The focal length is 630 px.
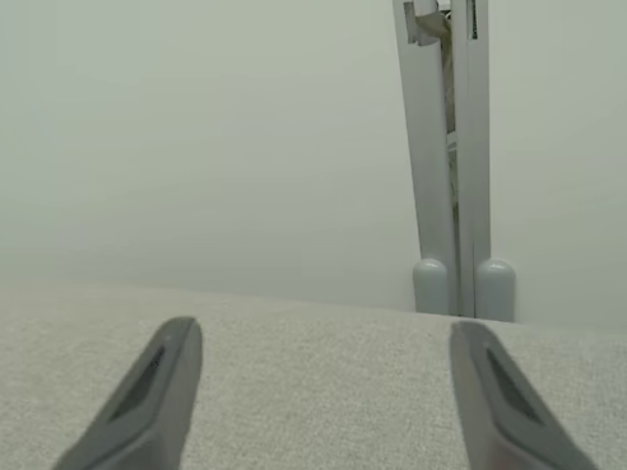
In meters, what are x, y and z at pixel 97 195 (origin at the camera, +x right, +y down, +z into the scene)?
(-0.277, -0.050, 0.813)

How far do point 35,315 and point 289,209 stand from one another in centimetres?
31.9

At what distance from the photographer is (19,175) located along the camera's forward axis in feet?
2.763

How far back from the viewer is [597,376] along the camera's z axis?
32.8 cm

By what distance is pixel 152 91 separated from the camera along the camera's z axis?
27.76 inches

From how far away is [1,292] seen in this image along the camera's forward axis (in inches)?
20.88

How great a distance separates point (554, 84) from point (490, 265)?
0.648ft

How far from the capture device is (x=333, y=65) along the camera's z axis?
619 mm

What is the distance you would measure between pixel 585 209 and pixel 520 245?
2.87 inches

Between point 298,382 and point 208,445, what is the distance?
62 millimetres

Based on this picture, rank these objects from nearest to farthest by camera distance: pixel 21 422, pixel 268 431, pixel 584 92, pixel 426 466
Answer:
pixel 426 466 → pixel 268 431 → pixel 21 422 → pixel 584 92

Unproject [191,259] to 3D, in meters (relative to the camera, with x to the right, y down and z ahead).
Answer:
(-0.156, 0.032, 0.812)

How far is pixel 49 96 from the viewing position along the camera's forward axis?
75.9cm

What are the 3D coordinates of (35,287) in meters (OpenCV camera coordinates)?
(-0.238, 0.045, 0.534)

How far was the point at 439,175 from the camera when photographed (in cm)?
64.2

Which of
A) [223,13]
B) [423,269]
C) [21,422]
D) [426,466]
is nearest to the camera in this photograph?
[426,466]

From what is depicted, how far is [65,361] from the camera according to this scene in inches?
16.10

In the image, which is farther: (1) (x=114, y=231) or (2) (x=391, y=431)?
(1) (x=114, y=231)

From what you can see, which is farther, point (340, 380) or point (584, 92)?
point (584, 92)

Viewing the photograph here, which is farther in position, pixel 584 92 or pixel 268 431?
pixel 584 92

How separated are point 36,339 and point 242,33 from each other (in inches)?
14.03

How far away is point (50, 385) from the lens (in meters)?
0.387

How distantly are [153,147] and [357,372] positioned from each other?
0.478 meters
